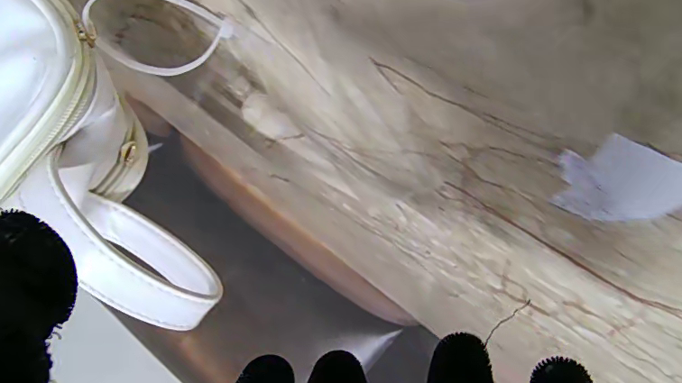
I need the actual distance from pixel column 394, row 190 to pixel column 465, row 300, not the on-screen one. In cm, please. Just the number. 13.6
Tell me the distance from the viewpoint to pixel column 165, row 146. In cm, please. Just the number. 65.2
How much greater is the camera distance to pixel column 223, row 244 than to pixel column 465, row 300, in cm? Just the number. 23.9
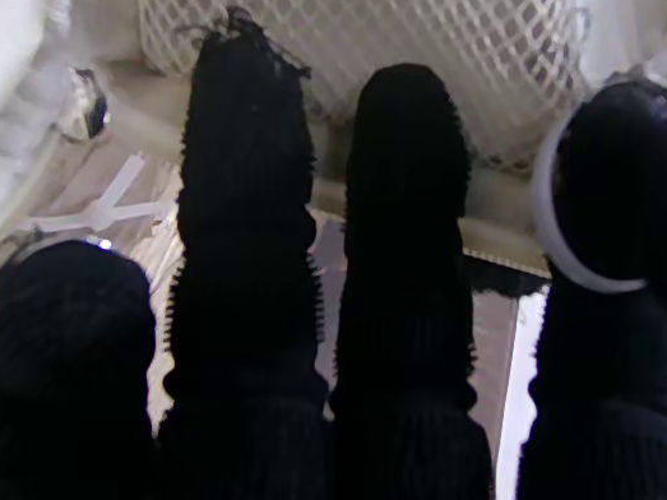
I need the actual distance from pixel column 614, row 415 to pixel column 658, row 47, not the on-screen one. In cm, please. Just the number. 5.4
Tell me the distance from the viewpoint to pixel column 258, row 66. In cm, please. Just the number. 9.8
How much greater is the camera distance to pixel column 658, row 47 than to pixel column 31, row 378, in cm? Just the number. 2.1
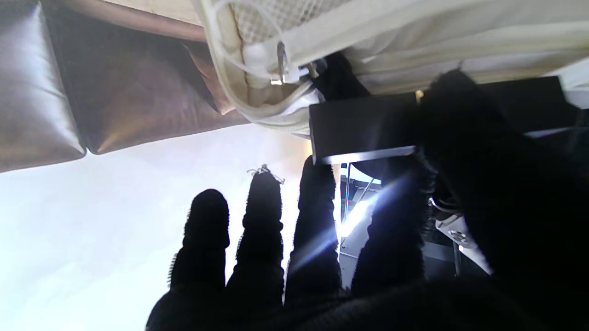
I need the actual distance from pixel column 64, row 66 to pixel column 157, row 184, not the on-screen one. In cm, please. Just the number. 20.9
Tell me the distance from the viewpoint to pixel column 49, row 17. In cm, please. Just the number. 31.4
